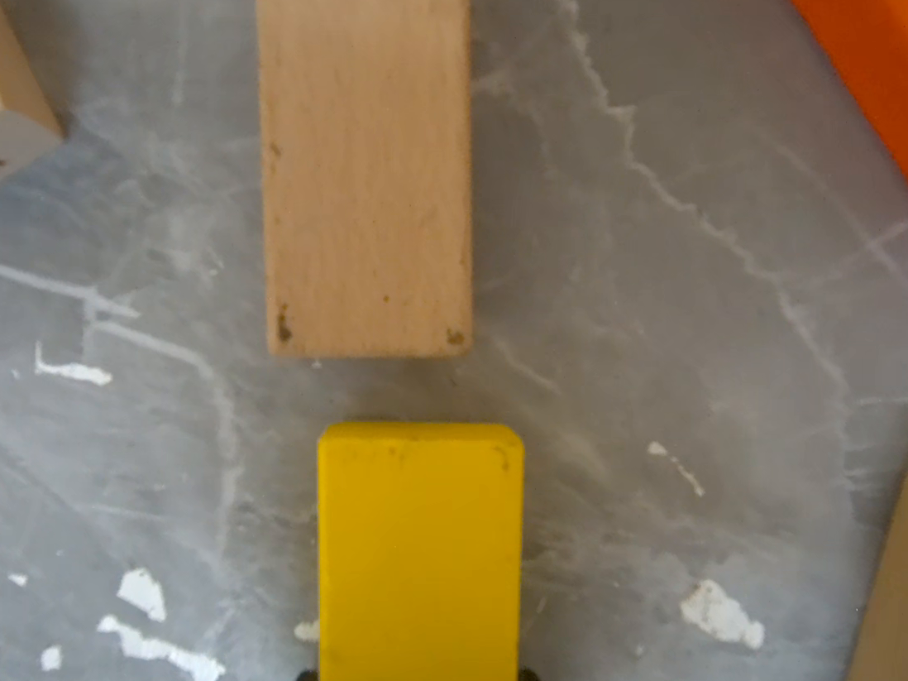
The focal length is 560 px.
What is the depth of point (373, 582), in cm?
8.1
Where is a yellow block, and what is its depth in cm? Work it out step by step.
Position in the image: (418, 486)
Endpoints: (319, 662), (516, 662)
Size in pixels = 516 - 319 = 197 px
Physical size ≈ 2.9 cm
Depth = focal length * physical size / size in pixels = 560 * 2.9 / 197 = 8.2 cm
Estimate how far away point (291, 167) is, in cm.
7.8
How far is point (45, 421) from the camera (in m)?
0.097
